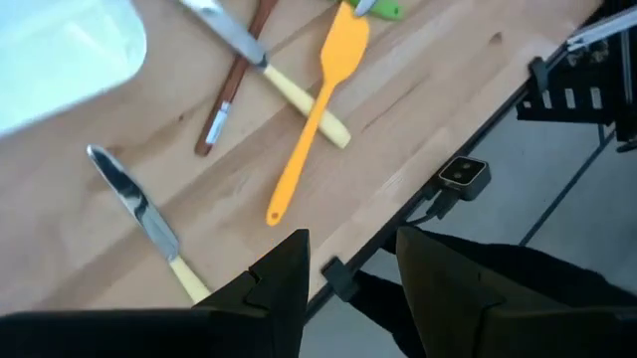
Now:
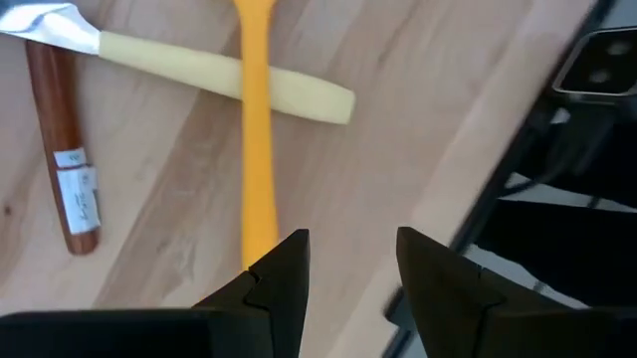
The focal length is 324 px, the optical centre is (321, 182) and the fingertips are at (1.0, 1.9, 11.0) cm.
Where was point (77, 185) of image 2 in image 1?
[221, 119]
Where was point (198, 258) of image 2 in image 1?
[246, 184]
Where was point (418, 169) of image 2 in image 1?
[364, 190]
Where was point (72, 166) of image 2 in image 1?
[224, 110]
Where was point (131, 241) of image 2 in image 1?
[222, 160]
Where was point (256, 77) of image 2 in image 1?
[318, 111]
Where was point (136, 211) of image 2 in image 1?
[233, 145]
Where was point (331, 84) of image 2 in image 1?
[344, 127]
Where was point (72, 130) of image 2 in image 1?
[233, 94]
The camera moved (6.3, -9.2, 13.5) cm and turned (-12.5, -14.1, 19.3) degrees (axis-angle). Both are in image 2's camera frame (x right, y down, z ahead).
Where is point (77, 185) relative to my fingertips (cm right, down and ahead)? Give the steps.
Match in image 1: (221, 119)
Lens distortion: small
Without the rotation = (221, 119) rotated by (12.5, 14.1, -19.3) degrees = (272, 72)
Shift in x = 272 - 77 = 195 px
Pixels from centre = 272 - 321 = -49 px
Depth = (focal length * move right - pixels from centre * move ahead) / shift = (324 * 6.3 - (-49) * 13.5) / 195 = (2041.2 - (-661.5)) / 195 = 2702.7 / 195 = 13.9 cm
Right of the camera = (x - centre x) * depth / focal length = (77 - 321) * 13.9 / 324 = -10.5 cm
Down from the camera = (y - centre y) * depth / focal length = (185 - 182) * 13.9 / 324 = 0.1 cm
Offset = (right, down, depth) - fingertips = (-10.5, 0.1, 13.9) - (1.0, 1.9, 11.0) = (-11.5, -1.8, 2.9) cm
Between the fingers? no
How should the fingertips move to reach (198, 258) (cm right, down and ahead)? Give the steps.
Match in image 1: (246, 184)
Lens distortion: small
Without the rotation = (246, 184) rotated by (12.5, 14.1, -19.3) degrees = (318, 126)
Shift in y = 126 - 258 = -132 px
Pixels from centre = 126 - 182 = -56 px
Depth = (focal length * move down - pixels from centre * move ahead) / shift = (324 * (-9.2) - (-56) * 13.5) / (-132) = (-2980.8 - (-756)) / (-132) = -2224.8 / (-132) = 16.9 cm
Right of the camera = (x - centre x) * depth / focal length = (198 - 321) * 16.9 / 324 = -6.4 cm
Down from the camera = (y - centre y) * depth / focal length = (258 - 182) * 16.9 / 324 = 4.0 cm
Offset = (right, down, depth) - fingertips = (-6.4, 4.0, 16.9) - (1.0, 1.9, 11.0) = (-7.4, 2.1, 5.9) cm
Between the fingers? no
